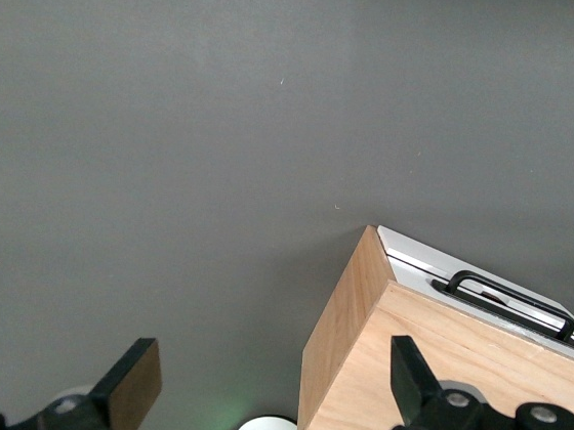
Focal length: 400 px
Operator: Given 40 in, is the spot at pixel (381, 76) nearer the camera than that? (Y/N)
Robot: Y
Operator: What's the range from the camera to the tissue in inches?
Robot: I can't answer that: there isn't a tissue in the photo.
